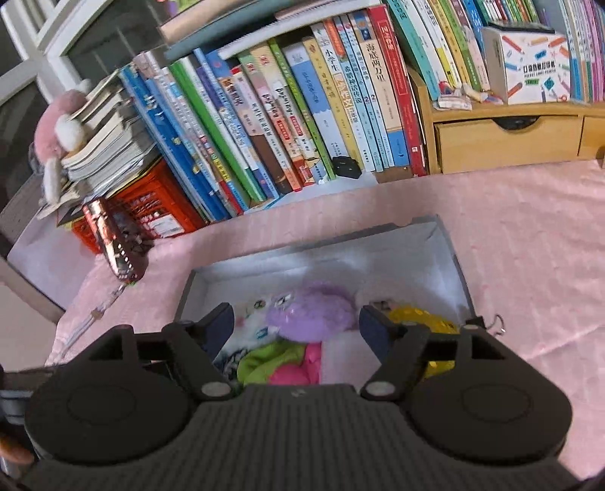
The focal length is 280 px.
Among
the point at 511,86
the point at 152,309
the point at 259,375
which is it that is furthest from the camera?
the point at 152,309

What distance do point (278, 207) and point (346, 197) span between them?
104mm

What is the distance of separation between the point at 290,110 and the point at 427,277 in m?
0.26

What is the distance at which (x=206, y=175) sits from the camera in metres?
0.40

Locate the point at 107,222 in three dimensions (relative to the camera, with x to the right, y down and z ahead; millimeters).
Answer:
(-320, -33, 389)

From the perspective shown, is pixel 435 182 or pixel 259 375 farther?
pixel 435 182

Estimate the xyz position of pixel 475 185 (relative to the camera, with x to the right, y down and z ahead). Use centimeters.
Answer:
(21.9, -7.1, 29.8)

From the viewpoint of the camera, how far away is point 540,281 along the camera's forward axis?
0.19 m

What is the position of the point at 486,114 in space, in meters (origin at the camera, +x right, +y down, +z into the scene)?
(0.224, -0.153, 0.258)

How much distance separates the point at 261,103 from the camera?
0.34 metres

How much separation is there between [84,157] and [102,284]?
27.3cm

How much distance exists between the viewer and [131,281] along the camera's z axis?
44.0 cm

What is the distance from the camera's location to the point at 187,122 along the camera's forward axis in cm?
33.8

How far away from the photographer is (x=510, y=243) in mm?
232

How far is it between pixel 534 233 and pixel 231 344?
0.33 meters

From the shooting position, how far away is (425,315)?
0.552 feet

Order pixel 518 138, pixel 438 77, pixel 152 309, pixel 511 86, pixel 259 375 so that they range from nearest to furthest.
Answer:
pixel 259 375, pixel 511 86, pixel 518 138, pixel 438 77, pixel 152 309

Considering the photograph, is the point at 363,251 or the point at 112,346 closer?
the point at 112,346

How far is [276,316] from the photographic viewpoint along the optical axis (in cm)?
21.1

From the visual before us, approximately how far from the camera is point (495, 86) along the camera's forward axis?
0.26 metres

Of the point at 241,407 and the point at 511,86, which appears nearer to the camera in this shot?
the point at 241,407

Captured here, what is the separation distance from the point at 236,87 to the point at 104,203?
0.28 m

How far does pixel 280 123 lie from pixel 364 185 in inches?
5.78
